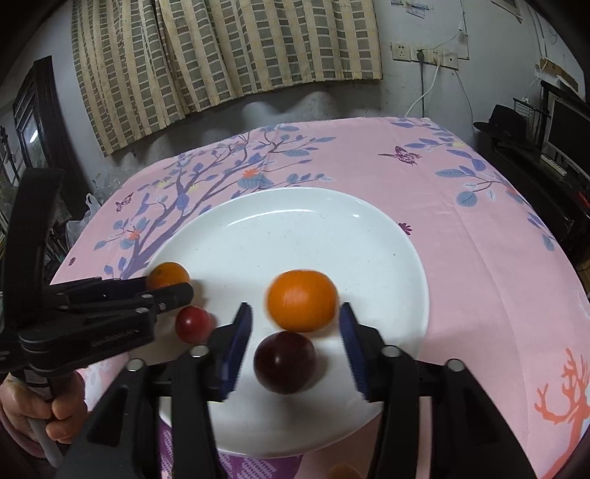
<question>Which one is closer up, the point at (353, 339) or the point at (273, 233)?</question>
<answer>The point at (353, 339).</answer>
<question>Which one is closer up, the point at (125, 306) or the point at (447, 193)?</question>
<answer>The point at (125, 306).</answer>
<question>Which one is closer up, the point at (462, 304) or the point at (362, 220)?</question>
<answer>The point at (462, 304).</answer>
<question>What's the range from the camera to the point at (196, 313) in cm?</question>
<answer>Approximately 16 cm.</answer>
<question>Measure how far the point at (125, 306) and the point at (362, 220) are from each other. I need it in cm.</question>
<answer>Approximately 21 cm.</answer>
